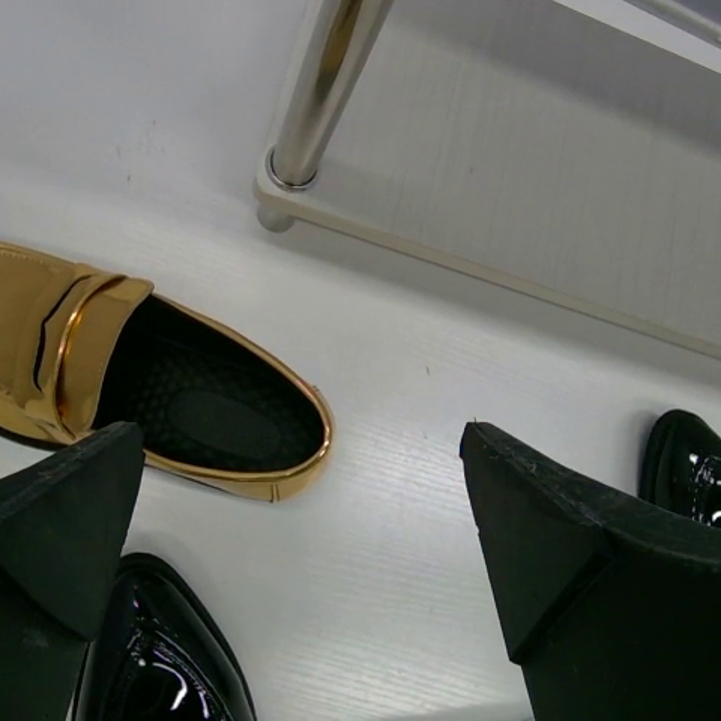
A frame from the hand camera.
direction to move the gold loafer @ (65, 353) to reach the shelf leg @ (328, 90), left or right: right
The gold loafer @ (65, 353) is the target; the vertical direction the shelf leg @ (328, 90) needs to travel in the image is down.
